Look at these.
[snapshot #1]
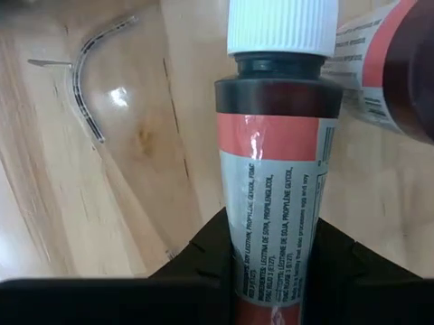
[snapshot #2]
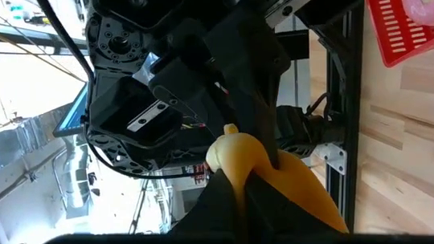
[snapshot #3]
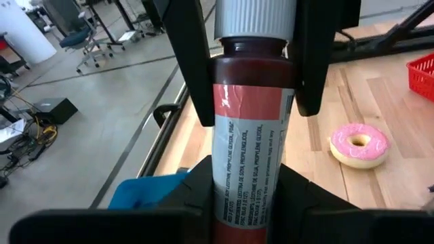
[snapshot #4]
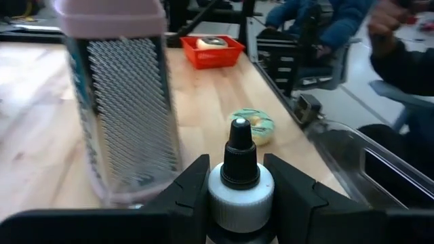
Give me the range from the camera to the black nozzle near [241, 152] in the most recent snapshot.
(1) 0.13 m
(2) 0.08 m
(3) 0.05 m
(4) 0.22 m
(2)
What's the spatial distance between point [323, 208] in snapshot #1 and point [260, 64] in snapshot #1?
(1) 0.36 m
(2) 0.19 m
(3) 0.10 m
(3)
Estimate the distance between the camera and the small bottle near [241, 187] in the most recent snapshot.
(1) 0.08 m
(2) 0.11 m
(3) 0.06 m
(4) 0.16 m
(1)
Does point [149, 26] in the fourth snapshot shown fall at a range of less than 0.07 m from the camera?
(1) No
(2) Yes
(1)
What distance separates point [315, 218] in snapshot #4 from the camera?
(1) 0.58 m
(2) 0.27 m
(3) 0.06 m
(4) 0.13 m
(3)
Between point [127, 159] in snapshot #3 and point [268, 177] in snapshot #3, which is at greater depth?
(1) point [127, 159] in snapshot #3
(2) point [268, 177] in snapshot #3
(1)
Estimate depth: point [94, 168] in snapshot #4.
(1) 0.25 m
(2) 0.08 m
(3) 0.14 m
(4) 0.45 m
(1)
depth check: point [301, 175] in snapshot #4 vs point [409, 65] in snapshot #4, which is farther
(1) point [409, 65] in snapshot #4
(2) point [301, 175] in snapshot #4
(1)
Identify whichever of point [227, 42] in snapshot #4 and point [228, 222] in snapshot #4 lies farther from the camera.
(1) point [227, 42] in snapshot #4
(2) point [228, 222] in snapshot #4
(1)
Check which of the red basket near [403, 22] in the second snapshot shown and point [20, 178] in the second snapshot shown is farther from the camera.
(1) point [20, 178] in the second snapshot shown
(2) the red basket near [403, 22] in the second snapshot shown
(1)
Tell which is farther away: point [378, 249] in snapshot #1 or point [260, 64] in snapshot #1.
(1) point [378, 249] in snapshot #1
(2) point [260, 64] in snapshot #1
(1)
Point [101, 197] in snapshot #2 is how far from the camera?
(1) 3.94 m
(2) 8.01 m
(1)
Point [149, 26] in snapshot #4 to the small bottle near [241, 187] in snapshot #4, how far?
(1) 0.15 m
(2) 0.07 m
(1)
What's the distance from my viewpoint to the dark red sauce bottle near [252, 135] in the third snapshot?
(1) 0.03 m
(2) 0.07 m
(2)
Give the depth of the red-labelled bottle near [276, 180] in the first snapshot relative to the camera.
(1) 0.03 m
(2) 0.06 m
(2)
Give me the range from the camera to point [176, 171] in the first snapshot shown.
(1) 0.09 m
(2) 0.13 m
(2)
